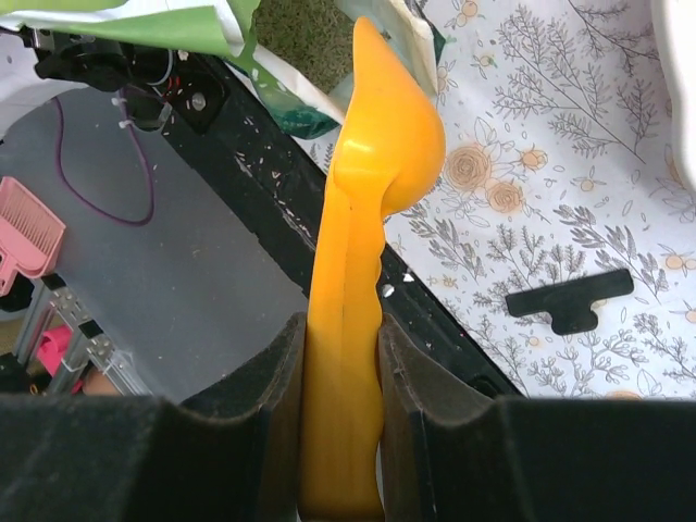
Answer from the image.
(1) From the camera's viewpoint, is the pink scoop seen at column 27, row 239 closer in than the spot at pixel column 326, row 25? Return a boolean.
Solution: False
(2) Under 0.77 m from the camera, the spot at pixel column 645, row 387? Return a boolean.
Solution: True
(3) What's the distance from my viewpoint to the spot at pixel column 638, row 260? Answer in a sentence.
Solution: The camera sees the spot at pixel column 638, row 260 at a depth of 0.344 m.
(4) How far from the pink scoop seen at column 27, row 239 is the spot at pixel column 536, row 88? Answer in a sentence.
Solution: The distance of the spot at pixel column 536, row 88 from the pink scoop seen at column 27, row 239 is about 0.791 m.
